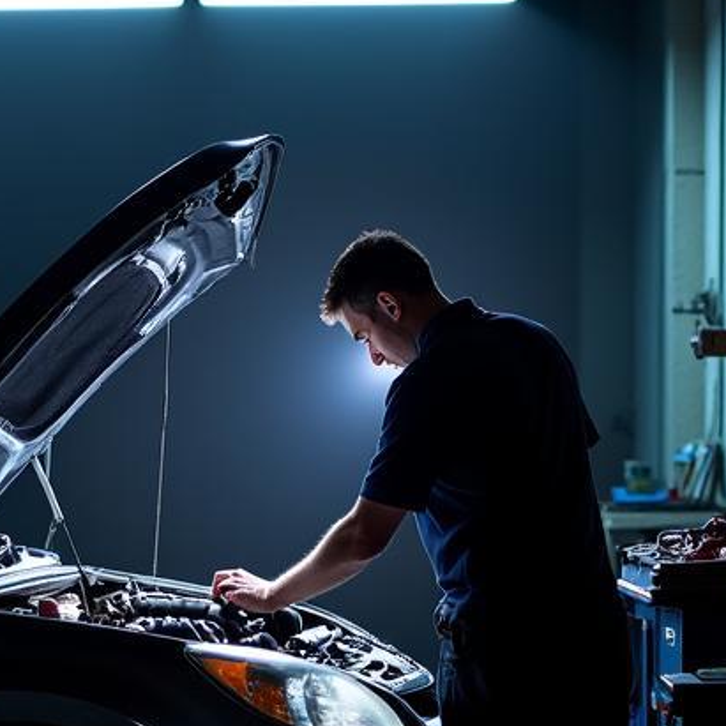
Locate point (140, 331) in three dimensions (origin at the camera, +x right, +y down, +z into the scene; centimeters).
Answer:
(-53, -8, 449)

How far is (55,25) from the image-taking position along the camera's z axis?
32.7 feet

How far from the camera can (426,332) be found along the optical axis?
4.05 m

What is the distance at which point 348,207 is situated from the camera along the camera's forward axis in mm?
9970

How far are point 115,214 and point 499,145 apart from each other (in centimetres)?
664

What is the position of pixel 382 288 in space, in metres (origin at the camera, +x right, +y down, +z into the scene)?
(0.04, -0.16, 4.14)

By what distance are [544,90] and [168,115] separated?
6.49 ft

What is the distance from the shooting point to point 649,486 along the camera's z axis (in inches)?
351

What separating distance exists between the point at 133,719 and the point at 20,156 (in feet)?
22.5

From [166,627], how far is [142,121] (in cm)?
618

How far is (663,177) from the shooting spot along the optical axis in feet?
30.4

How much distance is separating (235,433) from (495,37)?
2488mm

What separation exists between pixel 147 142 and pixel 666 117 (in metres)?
2.69

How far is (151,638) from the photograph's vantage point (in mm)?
3535

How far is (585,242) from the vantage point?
10041 mm

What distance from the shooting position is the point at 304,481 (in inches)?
387

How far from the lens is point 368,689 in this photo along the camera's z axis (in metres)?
3.79

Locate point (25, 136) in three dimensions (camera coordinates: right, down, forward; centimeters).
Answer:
(-177, -118, 992)
